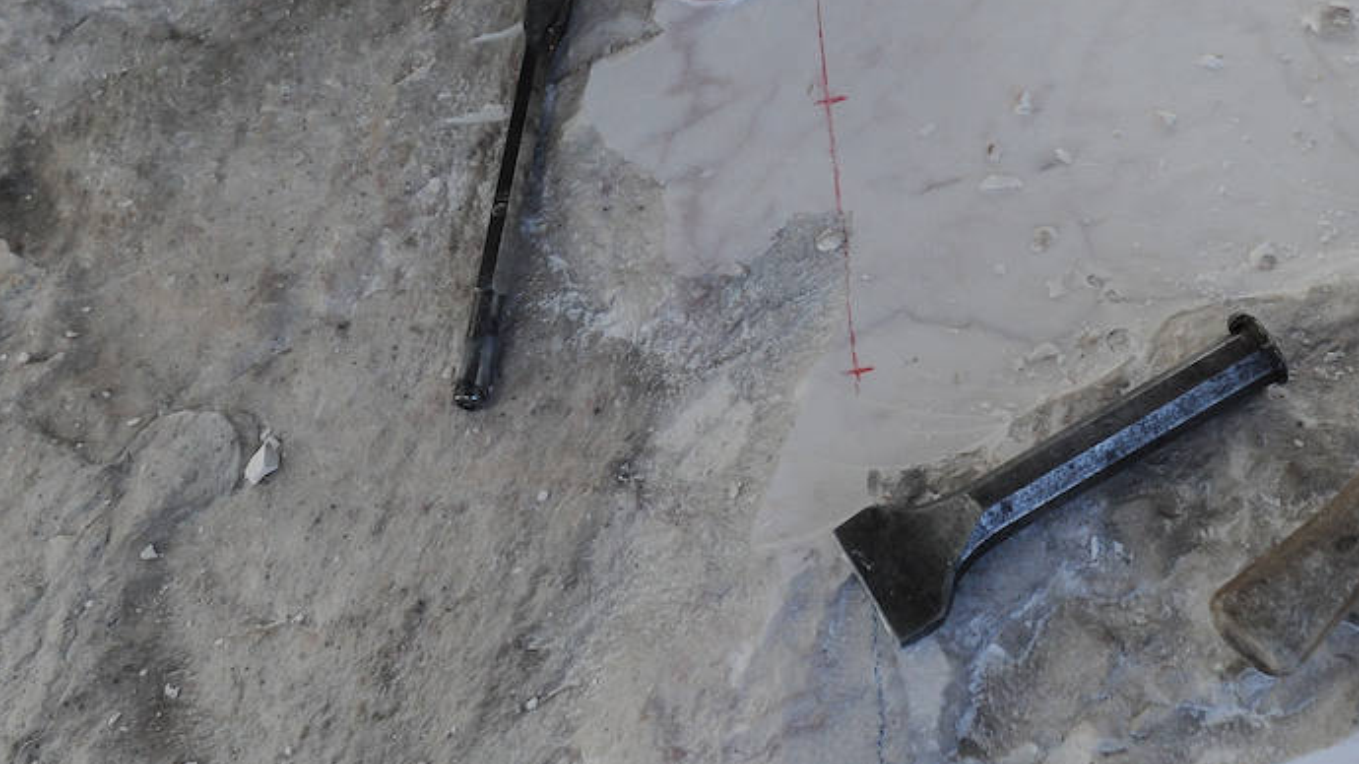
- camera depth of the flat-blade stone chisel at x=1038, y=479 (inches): 41.8
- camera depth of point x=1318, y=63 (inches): 49.5
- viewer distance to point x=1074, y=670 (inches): 41.2
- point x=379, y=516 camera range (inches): 46.4
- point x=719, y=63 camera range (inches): 51.6
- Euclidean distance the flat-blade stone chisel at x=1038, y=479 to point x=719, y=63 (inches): 13.9
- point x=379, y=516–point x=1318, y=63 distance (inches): 20.9
